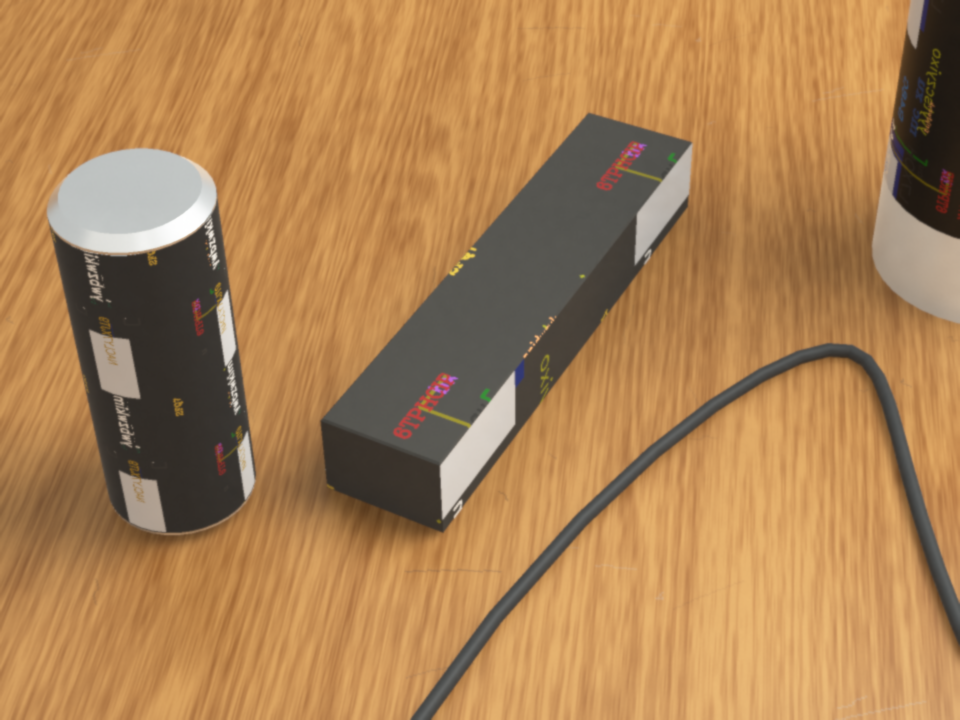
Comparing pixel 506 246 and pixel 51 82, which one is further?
pixel 51 82

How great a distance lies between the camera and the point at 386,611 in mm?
618

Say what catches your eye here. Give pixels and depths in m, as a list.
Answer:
- can (155, 337): 0.580 m

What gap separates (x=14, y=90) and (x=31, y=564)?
305mm

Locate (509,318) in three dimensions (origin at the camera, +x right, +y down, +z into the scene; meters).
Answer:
(0.011, -0.015, 0.677)

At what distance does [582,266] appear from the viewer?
69.9 cm

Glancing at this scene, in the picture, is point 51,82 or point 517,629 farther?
point 51,82

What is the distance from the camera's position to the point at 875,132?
822mm

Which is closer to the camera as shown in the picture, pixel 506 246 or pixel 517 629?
pixel 517 629

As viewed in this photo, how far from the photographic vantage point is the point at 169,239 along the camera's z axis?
1.837ft

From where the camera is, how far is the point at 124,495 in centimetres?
63.4

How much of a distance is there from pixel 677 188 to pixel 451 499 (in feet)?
0.635

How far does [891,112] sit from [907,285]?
134mm

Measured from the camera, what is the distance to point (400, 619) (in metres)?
0.615

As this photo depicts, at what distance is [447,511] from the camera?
64.1 cm

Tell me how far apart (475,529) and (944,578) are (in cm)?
16.1

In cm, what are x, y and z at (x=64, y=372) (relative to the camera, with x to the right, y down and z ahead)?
(-16.2, 0.5, 71.1)

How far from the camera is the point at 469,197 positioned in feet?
2.596
